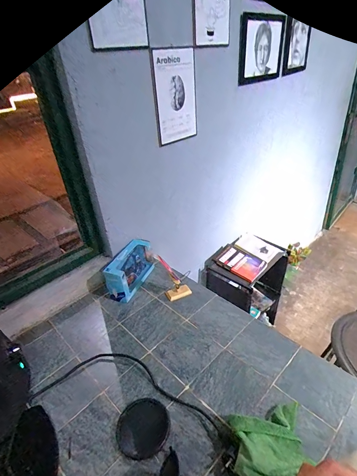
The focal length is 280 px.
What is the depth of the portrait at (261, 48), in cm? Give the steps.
Edge pixels: (262, 13), (259, 82)
Actual size ≈ 31.4 cm
Apparent size = √((262 - 259)² + (82 - 13)²) = 69 px
Distance from the camera = focal length · actual size / apparent size = 280 · 31.4 / 69 = 127.4 cm
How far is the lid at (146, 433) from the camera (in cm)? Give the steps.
Edge pixels: (143, 397), (143, 460)
Actual size ≈ 13.8 cm
Apparent size = 460 - 397 = 63 px
Distance from the camera = focal length · actual size / apparent size = 280 · 13.8 / 63 = 61.3 cm
